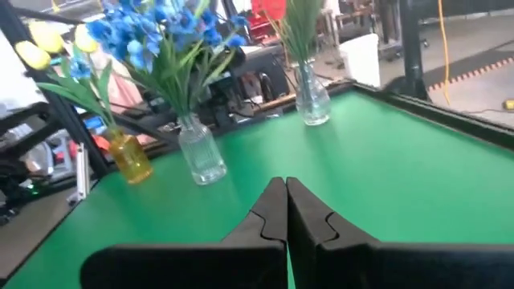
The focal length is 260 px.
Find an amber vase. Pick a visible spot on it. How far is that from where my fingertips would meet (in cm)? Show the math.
Where the fingertips would meet: pixel (285, 190), depth ~ 10.9 cm
Amber vase: pixel (132, 156), depth ~ 57.5 cm
Forward = object depth - fingertip depth = 57.5 - 10.9 = 46.6 cm
Right of the fingertips ~ -29.6 cm
Down from the fingertips ~ 0.5 cm
Total distance = sqrt(forward**2 + right**2 + down**2) = sqrt(46.6**2 + (-29.6)**2 + 0.5**2) = 55.2 cm
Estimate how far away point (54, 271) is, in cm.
38.2
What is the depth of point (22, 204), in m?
0.708
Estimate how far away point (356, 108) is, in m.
0.587
